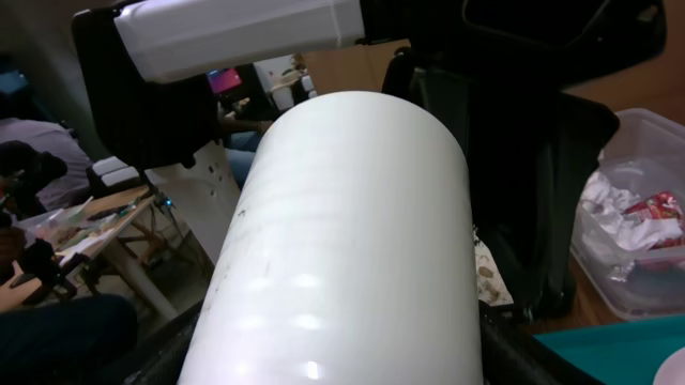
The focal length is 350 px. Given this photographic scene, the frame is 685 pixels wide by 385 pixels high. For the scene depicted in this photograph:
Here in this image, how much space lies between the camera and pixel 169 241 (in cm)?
332.9

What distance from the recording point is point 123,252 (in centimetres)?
179.2

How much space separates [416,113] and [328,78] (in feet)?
2.573

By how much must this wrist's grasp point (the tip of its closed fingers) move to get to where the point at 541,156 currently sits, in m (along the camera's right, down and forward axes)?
(0.073, -0.047, 0.031)

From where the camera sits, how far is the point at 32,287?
1285 mm

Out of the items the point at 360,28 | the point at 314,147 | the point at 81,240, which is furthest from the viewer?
the point at 81,240

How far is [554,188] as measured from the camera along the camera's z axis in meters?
0.111

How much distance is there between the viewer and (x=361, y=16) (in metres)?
0.205

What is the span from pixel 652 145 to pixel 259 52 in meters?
0.644

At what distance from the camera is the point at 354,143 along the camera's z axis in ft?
0.263

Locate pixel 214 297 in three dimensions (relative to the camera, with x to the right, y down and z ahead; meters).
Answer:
(-0.026, 0.023, 0.073)

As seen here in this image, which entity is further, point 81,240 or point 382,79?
point 81,240

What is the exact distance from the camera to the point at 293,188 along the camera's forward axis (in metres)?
0.076

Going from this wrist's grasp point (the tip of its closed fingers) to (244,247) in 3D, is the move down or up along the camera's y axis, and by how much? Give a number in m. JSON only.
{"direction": "up", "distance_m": 0.023}

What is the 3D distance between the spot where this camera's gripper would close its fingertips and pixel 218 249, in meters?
0.309

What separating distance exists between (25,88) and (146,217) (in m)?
2.492

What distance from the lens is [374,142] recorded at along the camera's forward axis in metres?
0.081

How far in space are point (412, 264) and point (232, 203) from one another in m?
0.315

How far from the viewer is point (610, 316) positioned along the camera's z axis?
1.348 ft

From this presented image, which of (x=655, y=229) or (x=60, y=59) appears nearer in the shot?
(x=655, y=229)

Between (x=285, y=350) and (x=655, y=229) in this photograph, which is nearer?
(x=285, y=350)

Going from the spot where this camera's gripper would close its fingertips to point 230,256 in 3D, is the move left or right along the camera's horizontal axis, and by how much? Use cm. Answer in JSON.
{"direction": "left", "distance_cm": 2.4}

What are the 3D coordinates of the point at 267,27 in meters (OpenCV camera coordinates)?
(-0.048, -0.108, 0.228)

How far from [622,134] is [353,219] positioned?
713 millimetres

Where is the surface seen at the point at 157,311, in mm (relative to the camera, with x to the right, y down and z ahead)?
(-1013, 677, 1923)

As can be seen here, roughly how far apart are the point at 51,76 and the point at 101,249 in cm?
391.5

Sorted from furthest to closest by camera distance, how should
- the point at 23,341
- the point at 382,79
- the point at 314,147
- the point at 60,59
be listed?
the point at 60,59 > the point at 23,341 > the point at 382,79 > the point at 314,147
